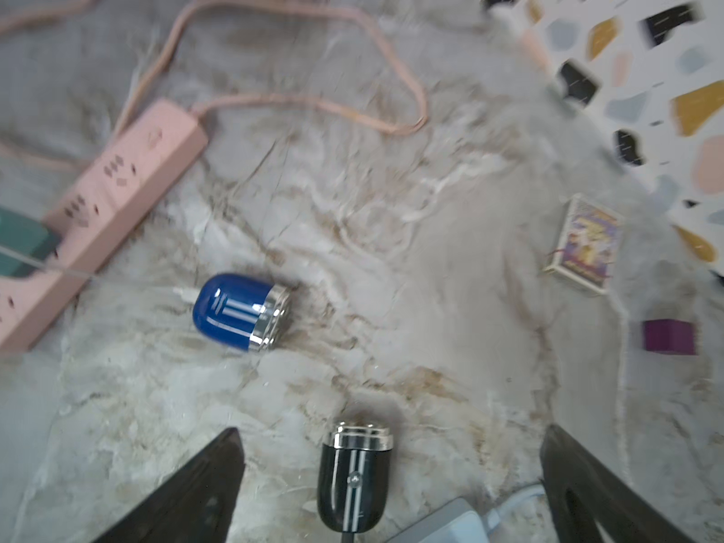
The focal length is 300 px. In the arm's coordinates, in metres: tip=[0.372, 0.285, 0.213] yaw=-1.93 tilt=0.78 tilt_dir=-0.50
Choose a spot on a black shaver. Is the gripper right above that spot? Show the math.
Black shaver: pixel (359, 444)
Where the gripper would land: (364, 396)
Error right in the image ~ -0.005 m
Error up in the image ~ -0.030 m
Image right, in the arm's axes = (cos(yaw), sin(yaw)) = (cos(-1.93), sin(-1.93)) = (-0.352, -0.936)
Image up, in the arm's axes = (-sin(yaw), cos(yaw)) = (0.936, -0.352)
Move = error right * image right + error up * image up = -0.005 * (-0.352, -0.936) + (-0.030) * (0.936, -0.352) = (-0.026, 0.015) m
New position = tip + move = (0.372, 0.285) + (-0.026, 0.015) = (0.346, 0.300) m
Length of the move = sqrt((-0.026)**2 + 0.015**2) = 0.030 m
Lined up (within 0.02 m)? 0.030 >= 0.02, so no
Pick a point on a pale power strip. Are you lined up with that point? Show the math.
Pale power strip: pixel (117, 200)
Where the gripper would land: (364, 396)
Error right in the image ~ -0.213 m
Error up in the image ~ 0.143 m
Image right, in the arm's axes = (cos(yaw), sin(yaw)) = (cos(-1.93), sin(-1.93)) = (-0.352, -0.936)
Image up, in the arm's axes = (-sin(yaw), cos(yaw)) = (0.936, -0.352)
Move = error right * image right + error up * image up = -0.213 * (-0.352, -0.936) + 0.143 * (0.936, -0.352) = (0.209, 0.149) m
New position = tip + move = (0.372, 0.285) + (0.209, 0.149) = (0.581, 0.434) m
Length of the move = sqrt(0.209**2 + 0.149**2) = 0.257 m
Lined up (within 0.02 m)? 0.257 >= 0.02, so no
